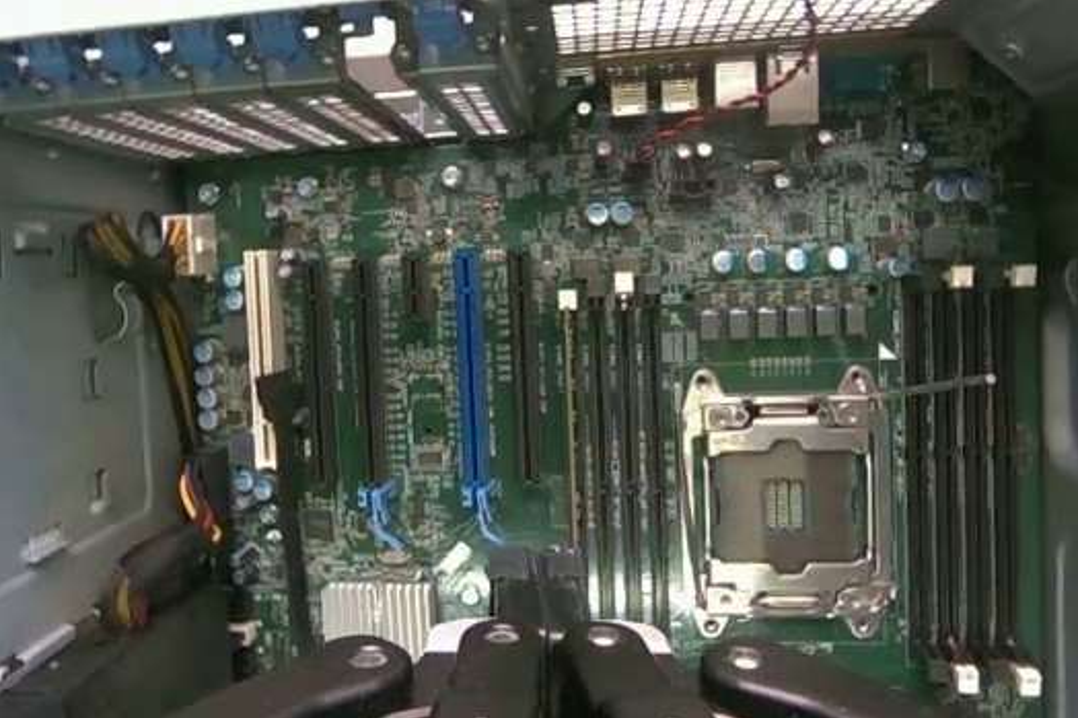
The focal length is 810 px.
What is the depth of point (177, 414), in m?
0.327
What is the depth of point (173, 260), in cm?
29.0
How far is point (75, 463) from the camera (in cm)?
26.5
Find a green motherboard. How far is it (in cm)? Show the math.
Pixel: (511, 324)
Endpoints: (213, 410), (1038, 392)
Apparent size = sqrt((1038 - 213)**2 + (410 - 392)**2) = 825 px
Physical size ~ 31.4 cm
Distance from the camera = focal length * physical size / apparent size = 810 * 31.4 / 825 = 30.8 cm
